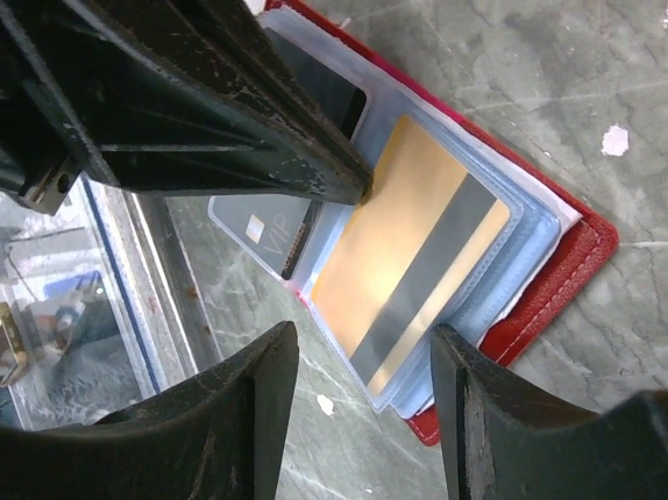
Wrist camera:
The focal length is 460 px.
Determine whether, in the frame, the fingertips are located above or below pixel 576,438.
Above
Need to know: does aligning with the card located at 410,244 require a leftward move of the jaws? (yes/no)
No
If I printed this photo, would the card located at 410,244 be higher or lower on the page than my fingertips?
Higher
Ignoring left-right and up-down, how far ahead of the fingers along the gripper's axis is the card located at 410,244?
2.2 cm
